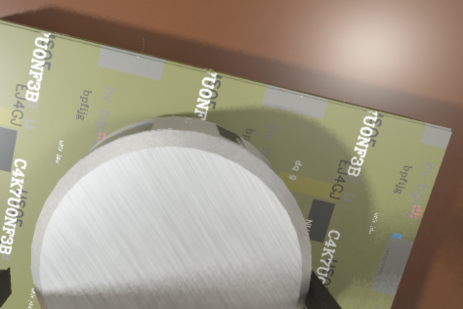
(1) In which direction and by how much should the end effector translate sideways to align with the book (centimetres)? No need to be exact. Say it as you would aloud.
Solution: left: two centimetres
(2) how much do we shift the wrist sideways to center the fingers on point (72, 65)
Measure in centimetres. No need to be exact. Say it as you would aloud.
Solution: left: three centimetres
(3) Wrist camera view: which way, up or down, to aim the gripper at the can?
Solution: up
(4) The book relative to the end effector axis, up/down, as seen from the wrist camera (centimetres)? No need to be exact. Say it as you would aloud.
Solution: up: six centimetres
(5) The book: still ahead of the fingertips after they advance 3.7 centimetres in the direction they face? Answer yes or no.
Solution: no
